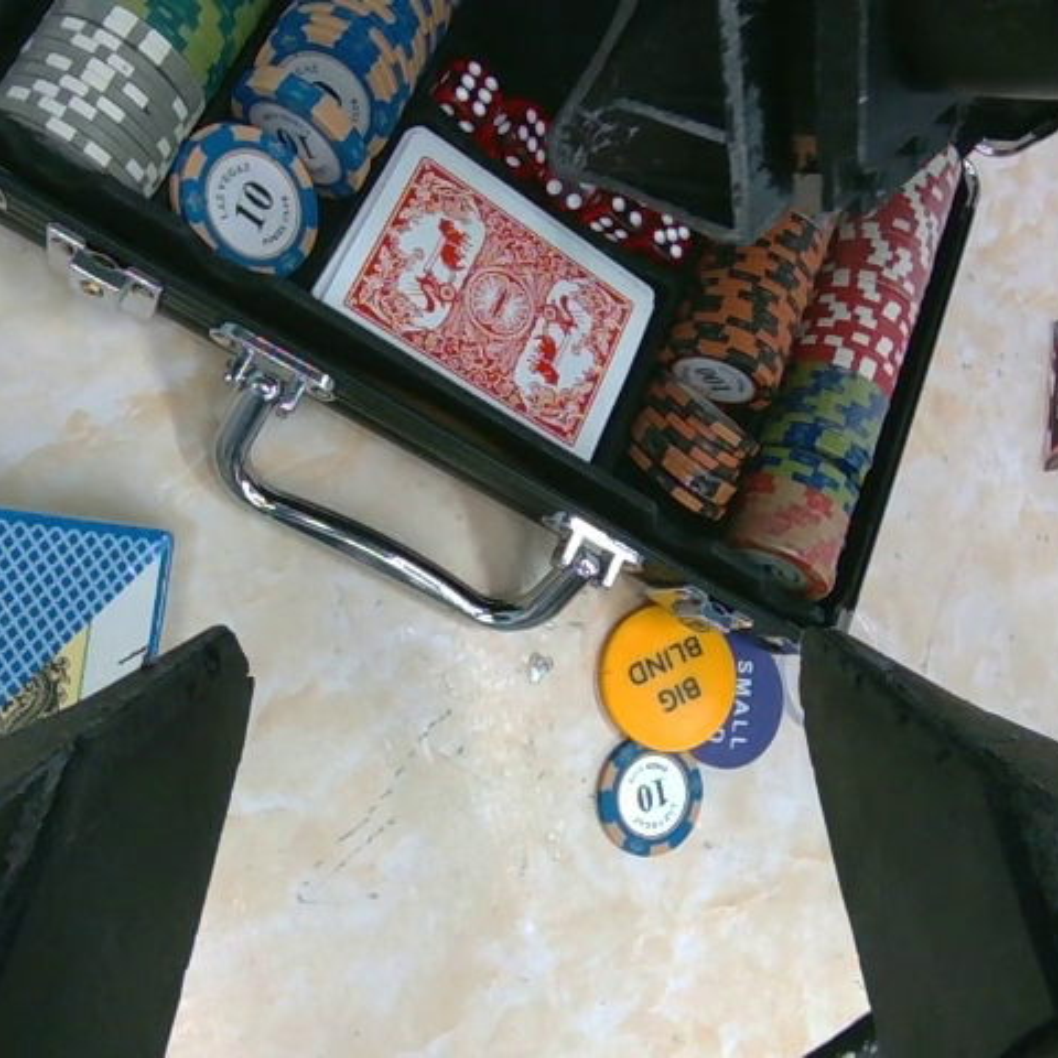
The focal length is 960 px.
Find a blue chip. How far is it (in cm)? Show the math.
Pixel: (243, 186)
Opposite edges: (177, 161), (315, 230)
Size in pixels = √((315 − 177)² + (230 − 161)²) = 154 px
Physical size ≈ 4.0 cm
Depth = focal length × physical size / size in pixels = 960 × 4.0 / 154 = 24.9 cm
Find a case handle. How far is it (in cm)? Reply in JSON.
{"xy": [276, 380], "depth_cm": 24.4}
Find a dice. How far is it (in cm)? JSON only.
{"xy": [463, 93], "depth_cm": 27.8}
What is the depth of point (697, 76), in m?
0.221
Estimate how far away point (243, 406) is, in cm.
24.3
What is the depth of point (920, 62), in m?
0.186
